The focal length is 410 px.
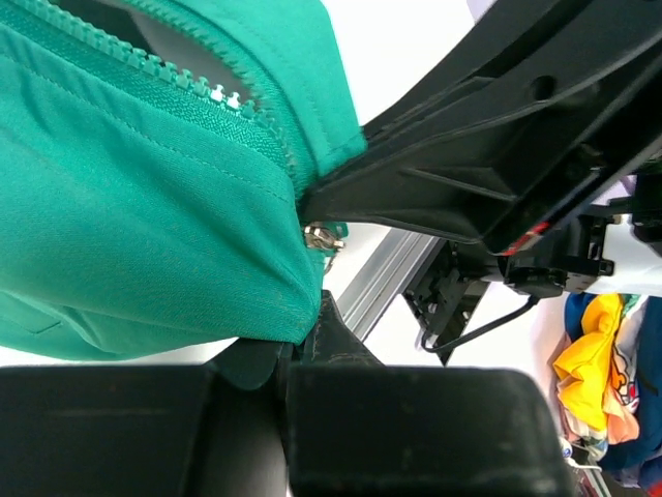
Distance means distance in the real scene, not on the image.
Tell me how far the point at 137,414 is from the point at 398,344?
1.313ft

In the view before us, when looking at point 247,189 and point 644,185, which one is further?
point 644,185

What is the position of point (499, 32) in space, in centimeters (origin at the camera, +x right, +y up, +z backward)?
(5.6, 7.0, -12.7)

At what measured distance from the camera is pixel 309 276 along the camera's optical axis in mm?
112

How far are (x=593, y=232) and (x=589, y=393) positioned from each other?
38.6 centimetres

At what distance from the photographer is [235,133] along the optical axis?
100mm

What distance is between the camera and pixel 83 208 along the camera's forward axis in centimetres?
9.1

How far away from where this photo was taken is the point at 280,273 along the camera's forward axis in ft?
0.342

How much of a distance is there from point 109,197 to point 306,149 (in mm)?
52

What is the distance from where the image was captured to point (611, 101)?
0.118 metres

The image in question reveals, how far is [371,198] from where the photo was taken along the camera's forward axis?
0.449 feet

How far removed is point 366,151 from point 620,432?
743 mm

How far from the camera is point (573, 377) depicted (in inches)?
24.45

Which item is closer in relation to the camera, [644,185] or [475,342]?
[644,185]

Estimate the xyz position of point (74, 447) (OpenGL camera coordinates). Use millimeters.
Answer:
(-19, -15, -30)

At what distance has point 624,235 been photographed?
0.339 meters

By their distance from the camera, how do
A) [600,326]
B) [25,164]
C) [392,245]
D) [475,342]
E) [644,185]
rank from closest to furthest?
[25,164] → [644,185] → [392,245] → [475,342] → [600,326]
